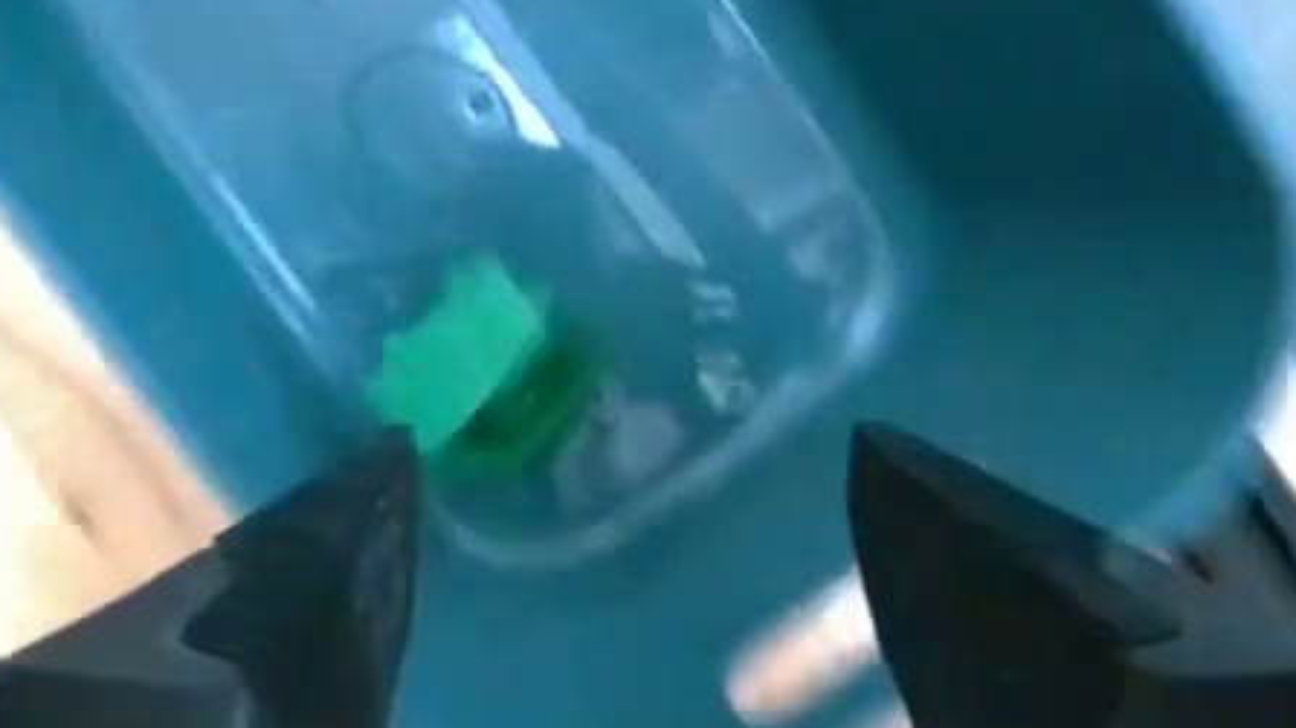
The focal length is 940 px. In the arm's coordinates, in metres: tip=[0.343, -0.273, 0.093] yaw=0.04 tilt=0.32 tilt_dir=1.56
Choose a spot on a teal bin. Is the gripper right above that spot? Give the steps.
Teal bin: pixel (679, 82)
Going straight down, the gripper lands at: (577, 383)
Error right in the image ≈ 0.022 m
Error up in the image ≈ 0.062 m
Image right, in the arm's axes = (cos(yaw), sin(yaw)) = (cos(0.04), sin(0.04)) = (0.999, 0.040)
Image up, in the arm's axes = (-sin(yaw), cos(yaw)) = (-0.040, 0.999)
Move = error right × image right + error up × image up = 0.022 × (0.999, 0.040) + 0.062 × (-0.040, 0.999) = (0.019, 0.063) m
Target = tip + move = (0.343, -0.273) + (0.019, 0.063) = (0.362, -0.210) m
Length of the move = √(0.019² + 0.063²) = 0.066 m
Lined up (within 0.02 m)? 0.066 ≥ 0.02, so no
